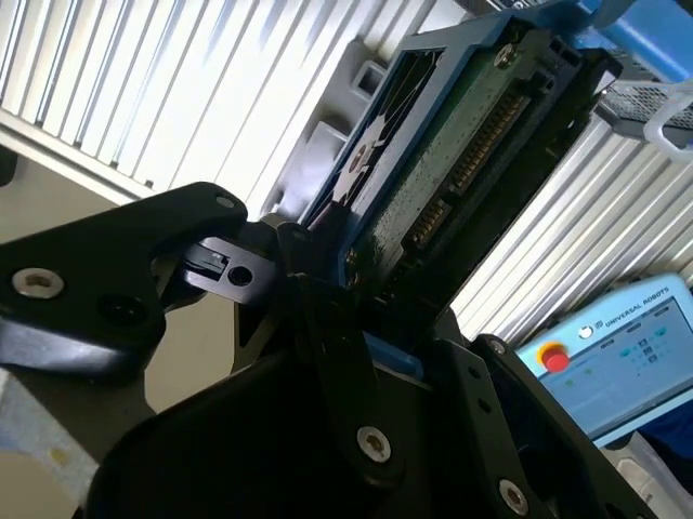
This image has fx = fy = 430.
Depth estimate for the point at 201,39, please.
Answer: 411 millimetres
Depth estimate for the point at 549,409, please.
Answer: 103 millimetres
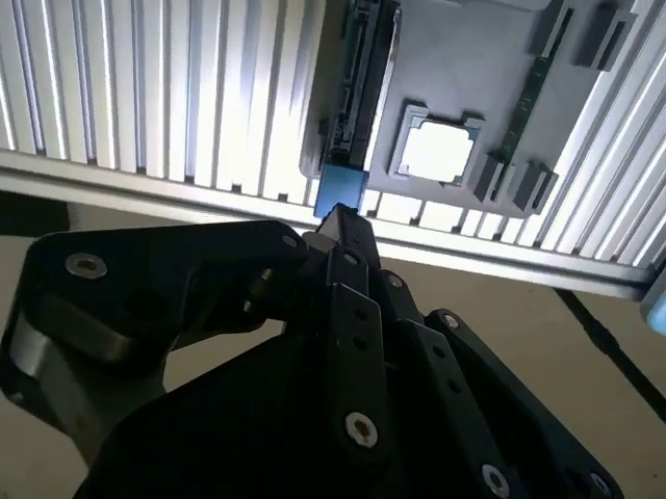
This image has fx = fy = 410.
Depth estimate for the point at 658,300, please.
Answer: 372 millimetres
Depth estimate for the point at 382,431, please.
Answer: 67 millimetres
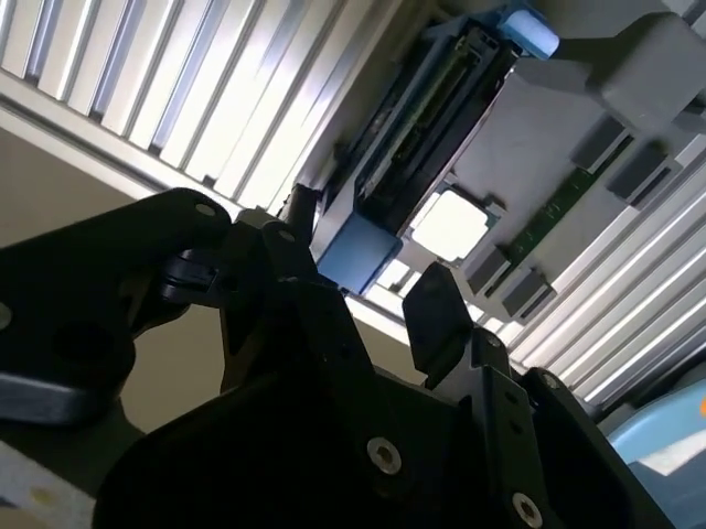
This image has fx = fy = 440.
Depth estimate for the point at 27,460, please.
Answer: 54 millimetres
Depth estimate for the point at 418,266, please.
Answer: 325 millimetres
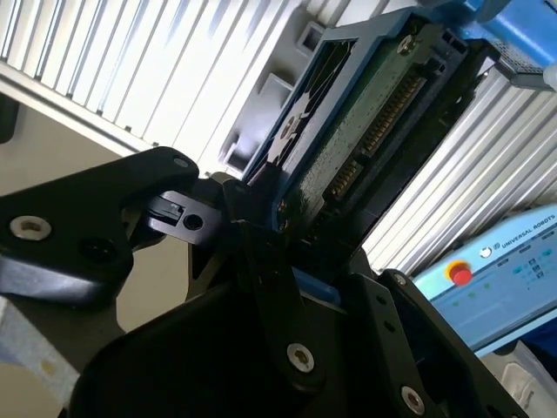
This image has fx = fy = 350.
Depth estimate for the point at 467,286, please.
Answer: 538 millimetres
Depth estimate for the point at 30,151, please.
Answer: 1311 millimetres
